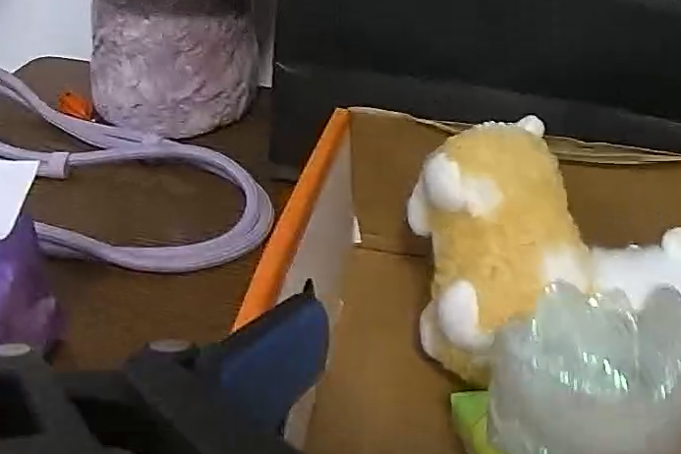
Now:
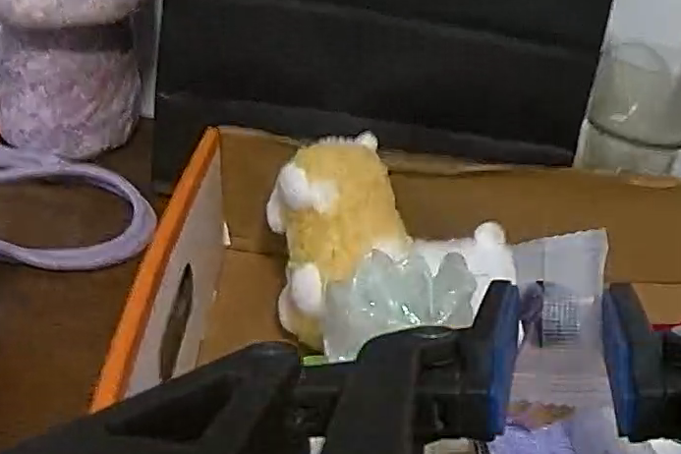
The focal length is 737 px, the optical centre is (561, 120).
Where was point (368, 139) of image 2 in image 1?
[533, 123]
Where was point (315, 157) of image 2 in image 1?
[470, 147]
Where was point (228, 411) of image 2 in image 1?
on the gripper
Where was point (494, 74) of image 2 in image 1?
[677, 45]
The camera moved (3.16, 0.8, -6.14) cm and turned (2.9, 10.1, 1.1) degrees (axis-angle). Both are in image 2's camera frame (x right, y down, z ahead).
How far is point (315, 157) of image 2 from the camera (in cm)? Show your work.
Match in image 1: (470, 147)
Lens distortion: too large to triangulate
Depth by eye ≈ 32.0 cm
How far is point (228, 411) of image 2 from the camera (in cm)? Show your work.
Match in image 1: it moves with the camera, so can't triangulate
Depth by eye ≈ 7.4 cm
